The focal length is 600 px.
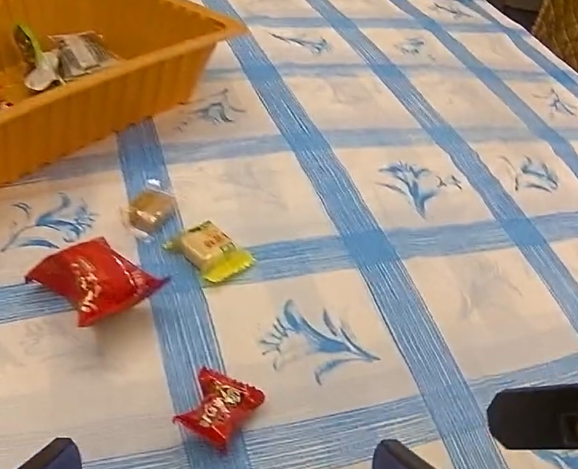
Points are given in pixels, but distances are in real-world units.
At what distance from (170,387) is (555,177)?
350mm

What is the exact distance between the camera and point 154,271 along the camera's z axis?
318 mm

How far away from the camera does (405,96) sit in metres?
0.509

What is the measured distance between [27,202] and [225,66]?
23.0cm

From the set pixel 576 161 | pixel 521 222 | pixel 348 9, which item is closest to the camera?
pixel 521 222

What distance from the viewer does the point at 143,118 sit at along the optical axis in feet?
1.391

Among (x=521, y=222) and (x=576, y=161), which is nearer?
(x=521, y=222)

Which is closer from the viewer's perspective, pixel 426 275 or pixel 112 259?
pixel 112 259

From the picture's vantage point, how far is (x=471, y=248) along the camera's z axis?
0.370 meters

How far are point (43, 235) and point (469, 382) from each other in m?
0.252

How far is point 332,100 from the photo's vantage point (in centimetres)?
48.1

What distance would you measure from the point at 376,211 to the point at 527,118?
0.240 metres

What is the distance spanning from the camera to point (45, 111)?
1.098ft

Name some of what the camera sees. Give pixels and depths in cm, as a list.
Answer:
- larger red packet (94, 279): 26.9 cm
- orange basket (92, 118): 37.7 cm
- small red candy (217, 407): 24.0 cm
- yellow-green candy (210, 252): 31.7 cm

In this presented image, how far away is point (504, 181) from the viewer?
43.3cm

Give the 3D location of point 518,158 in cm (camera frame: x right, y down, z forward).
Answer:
(18.9, -6.5, 46.1)

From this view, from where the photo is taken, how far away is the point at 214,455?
0.798ft

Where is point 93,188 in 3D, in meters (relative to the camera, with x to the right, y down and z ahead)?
(-0.123, -0.031, 0.364)
